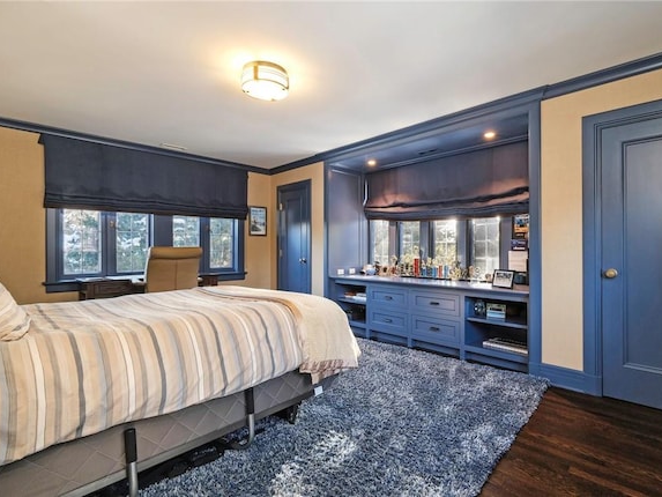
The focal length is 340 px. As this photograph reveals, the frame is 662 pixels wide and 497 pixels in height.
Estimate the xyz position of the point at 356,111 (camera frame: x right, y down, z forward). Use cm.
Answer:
(25, -131, 329)

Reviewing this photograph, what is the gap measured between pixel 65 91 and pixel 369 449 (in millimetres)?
3541

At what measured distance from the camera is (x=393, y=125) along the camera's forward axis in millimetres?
3668

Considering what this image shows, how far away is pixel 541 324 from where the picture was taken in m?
2.79

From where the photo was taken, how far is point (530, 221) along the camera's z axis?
113 inches

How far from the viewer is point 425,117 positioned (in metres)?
3.43

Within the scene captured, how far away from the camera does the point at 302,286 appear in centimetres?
517

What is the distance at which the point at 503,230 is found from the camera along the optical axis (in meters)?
3.75

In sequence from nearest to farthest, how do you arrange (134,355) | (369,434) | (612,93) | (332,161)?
(134,355) → (369,434) → (612,93) → (332,161)

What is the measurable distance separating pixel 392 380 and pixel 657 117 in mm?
2710

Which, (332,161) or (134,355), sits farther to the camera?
(332,161)

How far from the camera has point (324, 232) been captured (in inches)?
188

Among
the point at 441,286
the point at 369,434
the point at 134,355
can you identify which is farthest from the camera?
the point at 441,286

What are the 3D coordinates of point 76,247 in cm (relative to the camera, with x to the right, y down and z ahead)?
(-291, -1, 408)

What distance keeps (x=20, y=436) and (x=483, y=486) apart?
6.02 feet

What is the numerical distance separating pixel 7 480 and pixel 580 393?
3304mm

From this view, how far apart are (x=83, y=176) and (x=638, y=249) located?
5.32 meters

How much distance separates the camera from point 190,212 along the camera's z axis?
4839 millimetres

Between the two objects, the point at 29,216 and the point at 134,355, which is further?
the point at 29,216

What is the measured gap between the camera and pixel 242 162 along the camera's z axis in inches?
209

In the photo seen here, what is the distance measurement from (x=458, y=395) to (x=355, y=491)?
4.19 ft

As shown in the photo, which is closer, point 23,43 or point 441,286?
point 23,43

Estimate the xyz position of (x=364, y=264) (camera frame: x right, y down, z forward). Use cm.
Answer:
(51, 23, 512)
